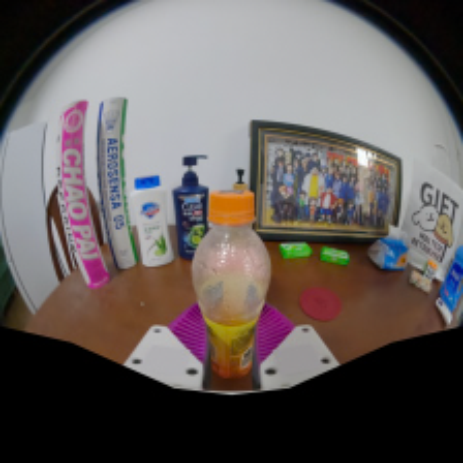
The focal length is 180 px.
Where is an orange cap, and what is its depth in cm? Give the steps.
Location: (232, 205)
Edge pixels: (209, 207), (253, 207)
Apparent size = 253 − 209 = 44 px
True size ≈ 2.2 cm
Distance from the camera = focal length × true size / apparent size = 180 × 2.2 / 44 = 9.0 cm
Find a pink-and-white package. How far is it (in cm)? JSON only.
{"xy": [83, 191], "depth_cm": 24.4}
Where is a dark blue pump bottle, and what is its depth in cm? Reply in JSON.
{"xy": [191, 207], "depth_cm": 38.2}
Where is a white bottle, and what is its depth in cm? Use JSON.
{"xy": [151, 222], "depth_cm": 35.7}
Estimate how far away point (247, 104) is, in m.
0.469
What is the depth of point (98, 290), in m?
0.290
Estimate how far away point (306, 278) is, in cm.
37.4
